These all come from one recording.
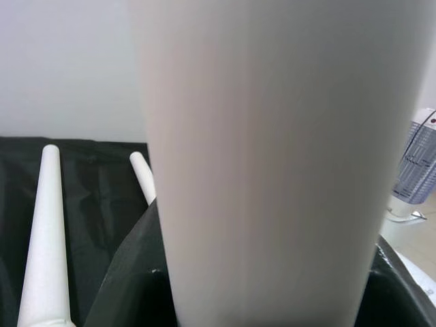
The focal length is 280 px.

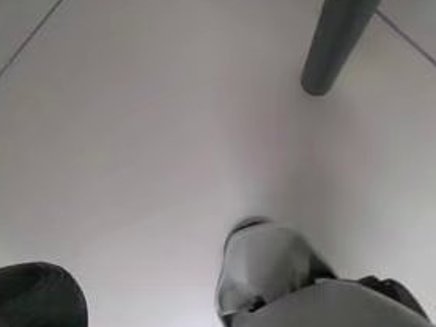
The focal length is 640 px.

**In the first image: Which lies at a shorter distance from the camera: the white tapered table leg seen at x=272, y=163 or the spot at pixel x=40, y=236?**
The white tapered table leg seen at x=272, y=163.

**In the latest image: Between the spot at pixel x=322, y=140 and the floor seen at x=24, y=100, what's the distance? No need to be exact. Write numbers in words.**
Twenty-eight centimetres.

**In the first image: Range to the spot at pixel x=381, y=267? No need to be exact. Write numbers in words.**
Six centimetres.

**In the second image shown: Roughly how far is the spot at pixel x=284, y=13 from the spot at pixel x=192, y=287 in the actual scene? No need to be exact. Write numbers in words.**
Twenty-six centimetres.

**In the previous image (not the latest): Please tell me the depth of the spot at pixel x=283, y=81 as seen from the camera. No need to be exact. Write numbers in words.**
Five centimetres.

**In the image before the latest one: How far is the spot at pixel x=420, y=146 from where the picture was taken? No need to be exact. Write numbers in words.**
Ninety-six centimetres.

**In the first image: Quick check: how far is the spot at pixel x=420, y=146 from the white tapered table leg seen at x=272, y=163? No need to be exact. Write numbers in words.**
One hundred fifteen centimetres.

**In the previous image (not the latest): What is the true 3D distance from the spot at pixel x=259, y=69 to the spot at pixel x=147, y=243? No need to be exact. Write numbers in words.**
Five centimetres.

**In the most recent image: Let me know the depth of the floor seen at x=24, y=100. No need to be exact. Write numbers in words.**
Sixty-two centimetres.

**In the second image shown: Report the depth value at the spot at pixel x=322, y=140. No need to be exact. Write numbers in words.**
Fifty-nine centimetres.

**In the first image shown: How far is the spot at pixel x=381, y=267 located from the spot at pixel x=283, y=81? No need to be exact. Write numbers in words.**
Five centimetres.

